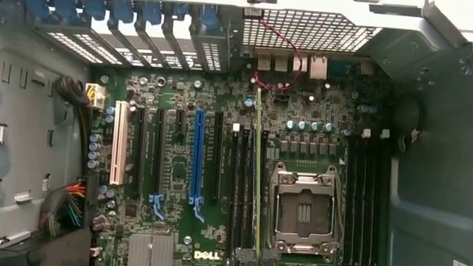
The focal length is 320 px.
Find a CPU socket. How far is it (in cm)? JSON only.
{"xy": [302, 205], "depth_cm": 33.9}
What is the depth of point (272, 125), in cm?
34.6
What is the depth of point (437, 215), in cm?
26.5
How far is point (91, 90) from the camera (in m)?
0.317
